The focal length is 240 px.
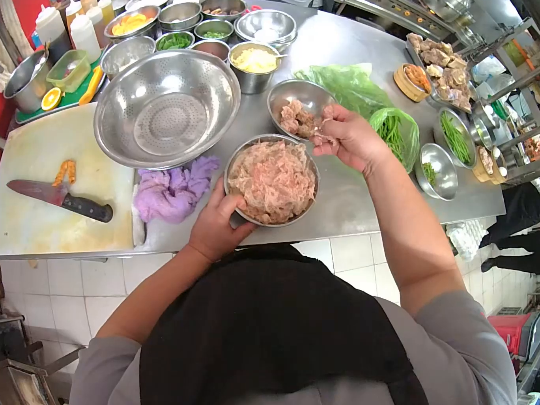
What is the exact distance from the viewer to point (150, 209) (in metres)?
0.42

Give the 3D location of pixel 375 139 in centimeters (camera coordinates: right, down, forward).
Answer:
(15.8, -9.8, 33.5)

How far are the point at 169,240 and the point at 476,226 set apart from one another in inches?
66.42

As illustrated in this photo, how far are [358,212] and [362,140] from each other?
0.788 ft

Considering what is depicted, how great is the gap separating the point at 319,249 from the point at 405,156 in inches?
33.85

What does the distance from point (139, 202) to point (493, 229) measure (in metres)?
2.06

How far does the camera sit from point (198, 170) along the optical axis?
461 mm

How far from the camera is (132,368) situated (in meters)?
0.15

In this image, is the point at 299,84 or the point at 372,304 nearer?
the point at 372,304

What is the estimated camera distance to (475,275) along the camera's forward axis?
157.7cm

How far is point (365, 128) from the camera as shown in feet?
1.11

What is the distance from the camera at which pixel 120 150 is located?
1.188 feet

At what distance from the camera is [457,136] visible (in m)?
0.64

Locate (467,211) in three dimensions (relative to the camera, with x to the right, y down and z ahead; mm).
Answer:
(1008, 22, 943)

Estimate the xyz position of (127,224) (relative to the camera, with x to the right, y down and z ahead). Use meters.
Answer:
(-0.268, 0.035, 0.398)

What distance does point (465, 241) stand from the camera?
3.617 ft

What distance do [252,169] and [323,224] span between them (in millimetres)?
200

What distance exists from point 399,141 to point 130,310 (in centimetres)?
71.9

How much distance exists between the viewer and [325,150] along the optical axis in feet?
1.32
